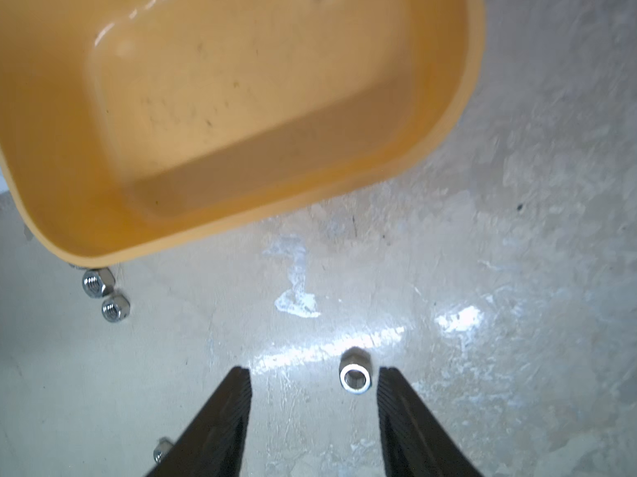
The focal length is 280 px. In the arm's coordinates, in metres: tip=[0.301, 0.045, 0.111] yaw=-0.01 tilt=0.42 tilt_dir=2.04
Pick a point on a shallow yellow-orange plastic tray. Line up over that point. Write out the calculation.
Shallow yellow-orange plastic tray: pixel (183, 109)
Where the gripper would land: (345, 290)
Error right in the picture ≈ -0.115 m
Error up in the picture ≈ 0.118 m
Picture right, in the arm's axes = (cos(yaw), sin(yaw)) = (cos(-0.01), sin(-0.01)) = (1.000, -0.010)
Picture up, in the arm's axes = (-sin(yaw), cos(yaw)) = (0.010, 1.000)
Move = error right * picture right + error up * picture up = -0.115 * (1.000, -0.010) + 0.118 * (0.010, 1.000) = (-0.114, 0.119) m
Target = tip + move = (0.301, 0.045) + (-0.114, 0.119) = (0.187, 0.164) m
Distance to move = sqrt((-0.114)^2 + 0.119^2) = 0.165 m
Lined up before the move (within 0.02 m)? 0.165 >= 0.02, so no
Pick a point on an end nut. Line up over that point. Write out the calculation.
End nut: pixel (98, 279)
Where the gripper would land: (345, 290)
Error right in the picture ≈ -0.207 m
Error up in the picture ≈ -0.003 m
Picture right, in the arm's axes = (cos(yaw), sin(yaw)) = (cos(-0.01), sin(-0.01)) = (1.000, -0.010)
Picture up, in the arm's axes = (-sin(yaw), cos(yaw)) = (0.010, 1.000)
Move = error right * picture right + error up * picture up = -0.207 * (1.000, -0.010) + (-0.003) * (0.010, 1.000) = (-0.207, -0.001) m
Target = tip + move = (0.301, 0.045) + (-0.207, -0.001) = (0.094, 0.044) m
Distance to move = sqrt((-0.207)^2 + (-0.001)^2) = 0.207 m
Lined up before the move (within 0.02 m)? 0.207 >= 0.02, so no
